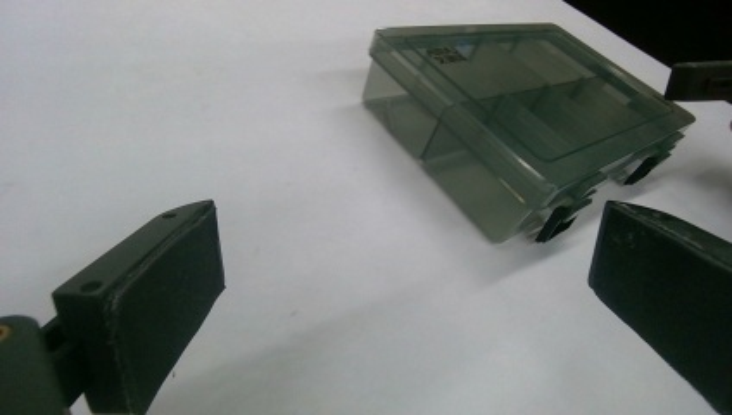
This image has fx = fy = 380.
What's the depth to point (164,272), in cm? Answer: about 6.8 cm
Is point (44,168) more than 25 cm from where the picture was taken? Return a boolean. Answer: false
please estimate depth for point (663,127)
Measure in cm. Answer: about 24.1 cm
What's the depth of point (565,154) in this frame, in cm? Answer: about 18.2 cm
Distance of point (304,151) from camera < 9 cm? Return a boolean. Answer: false
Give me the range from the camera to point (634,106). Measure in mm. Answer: about 264 mm
